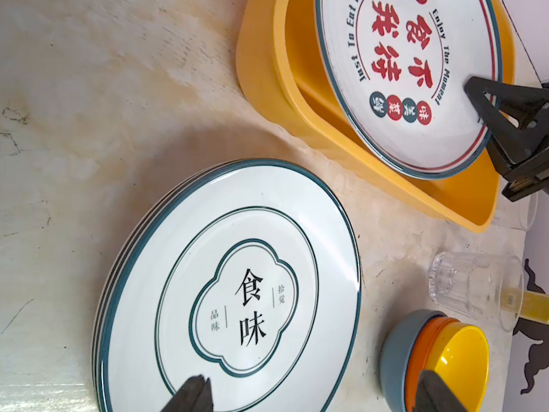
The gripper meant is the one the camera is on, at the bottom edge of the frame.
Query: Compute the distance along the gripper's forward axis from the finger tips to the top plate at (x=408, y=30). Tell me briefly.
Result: Estimated 9.6 inches.
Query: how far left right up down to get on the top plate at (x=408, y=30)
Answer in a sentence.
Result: It needs 3.3 inches right and 2.7 inches up.
